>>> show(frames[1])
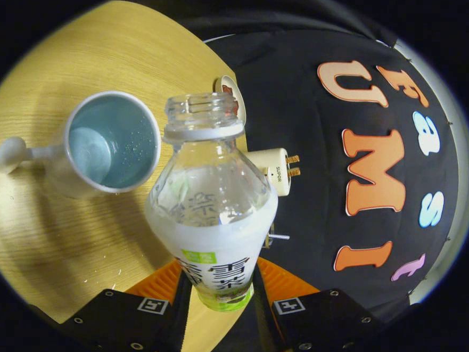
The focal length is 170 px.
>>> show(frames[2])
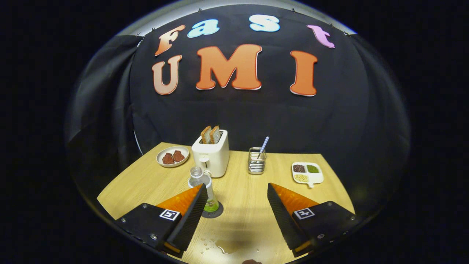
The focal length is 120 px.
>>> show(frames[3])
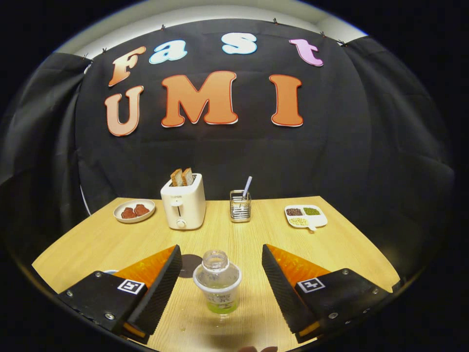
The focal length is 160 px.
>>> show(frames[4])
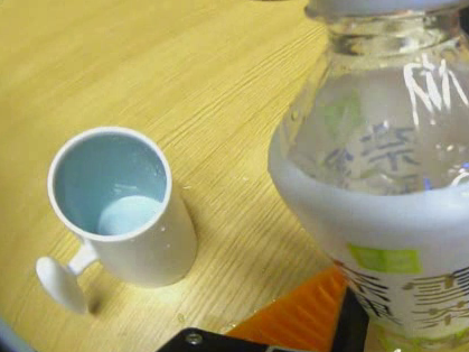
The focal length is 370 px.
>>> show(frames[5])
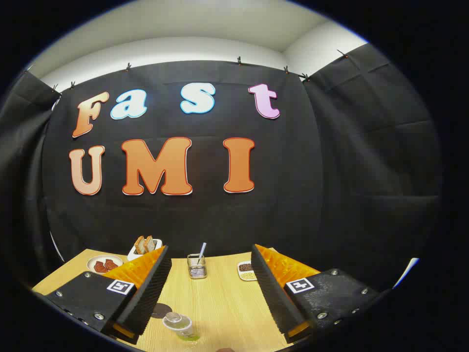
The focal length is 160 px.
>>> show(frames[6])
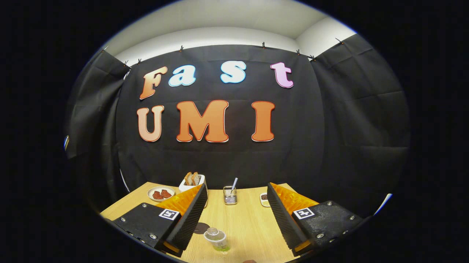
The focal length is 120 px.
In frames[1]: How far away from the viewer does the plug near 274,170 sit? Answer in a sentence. It's roughly 0.384 m from the lens.
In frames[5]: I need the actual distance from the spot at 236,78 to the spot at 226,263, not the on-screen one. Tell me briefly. About 1.137 m, straight-line.
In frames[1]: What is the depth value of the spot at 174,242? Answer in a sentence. It's roughly 0.066 m from the lens.
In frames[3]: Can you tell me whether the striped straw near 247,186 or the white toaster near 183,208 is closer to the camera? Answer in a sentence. The white toaster is closest.
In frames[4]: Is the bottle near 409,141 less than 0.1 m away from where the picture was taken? Yes.
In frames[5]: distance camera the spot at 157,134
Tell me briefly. Around 0.676 m.
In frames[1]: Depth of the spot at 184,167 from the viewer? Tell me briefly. Looks like 0.071 m.
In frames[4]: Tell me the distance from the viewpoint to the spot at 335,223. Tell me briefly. Maybe 0.071 m.
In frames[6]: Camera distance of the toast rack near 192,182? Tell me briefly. About 0.556 m.
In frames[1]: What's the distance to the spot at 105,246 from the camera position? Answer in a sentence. I'd say 0.149 m.
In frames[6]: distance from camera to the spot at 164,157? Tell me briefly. Approximately 0.733 m.
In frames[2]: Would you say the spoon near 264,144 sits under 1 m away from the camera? Yes.
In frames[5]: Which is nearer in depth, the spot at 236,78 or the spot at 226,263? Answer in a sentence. That would be the spot at 226,263.
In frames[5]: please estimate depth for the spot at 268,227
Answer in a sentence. That's 0.777 m.
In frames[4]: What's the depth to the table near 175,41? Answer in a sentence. I'd estimate 0.419 m.
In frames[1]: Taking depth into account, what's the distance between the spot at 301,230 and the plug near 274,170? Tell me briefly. Just about 0.382 m.
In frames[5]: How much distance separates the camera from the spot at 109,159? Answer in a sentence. The depth is 0.616 m.
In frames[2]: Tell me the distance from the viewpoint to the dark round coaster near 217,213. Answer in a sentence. That's 0.285 m.
